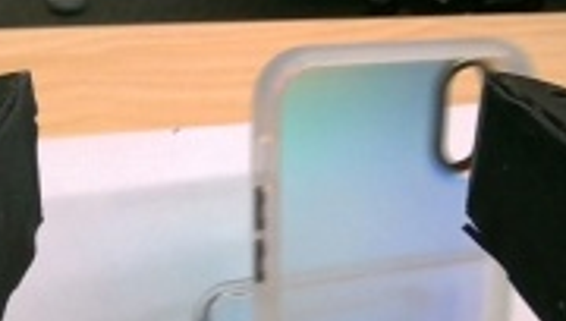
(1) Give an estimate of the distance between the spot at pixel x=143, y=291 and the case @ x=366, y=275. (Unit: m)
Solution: 0.098 metres
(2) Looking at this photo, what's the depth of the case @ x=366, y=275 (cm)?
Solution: 18.2 centimetres
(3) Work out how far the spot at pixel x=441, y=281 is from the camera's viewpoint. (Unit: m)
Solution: 0.193 metres
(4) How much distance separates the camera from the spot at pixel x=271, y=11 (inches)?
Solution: 59.8 inches
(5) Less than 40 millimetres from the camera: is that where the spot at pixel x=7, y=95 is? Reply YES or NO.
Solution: NO
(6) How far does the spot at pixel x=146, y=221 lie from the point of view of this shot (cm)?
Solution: 26.6 centimetres
